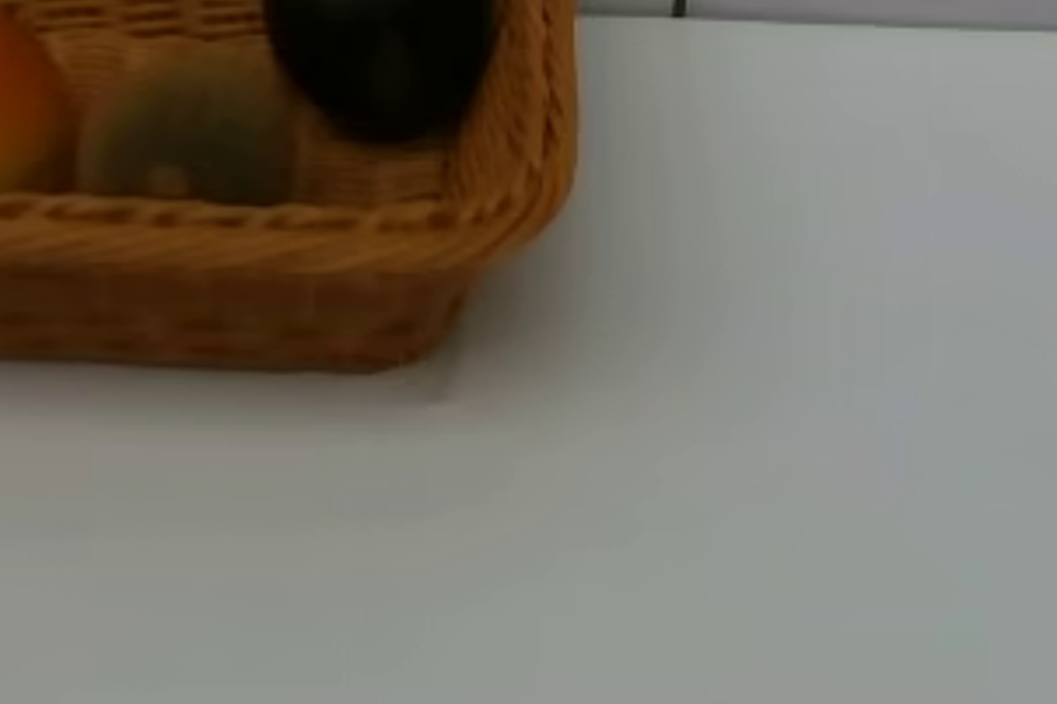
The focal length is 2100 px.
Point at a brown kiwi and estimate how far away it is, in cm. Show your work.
Pixel: (194, 124)
Edges: (89, 115), (291, 130)
Size in pixels = √((291 - 89)² + (130 - 115)²) = 203 px
Real size ≈ 4.7 cm
Distance = focal length · real size / size in pixels = 2100 · 4.7 / 203 = 48.6 cm
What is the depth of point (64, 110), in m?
0.499
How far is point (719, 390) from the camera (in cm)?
51.0
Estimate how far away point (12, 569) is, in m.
0.465
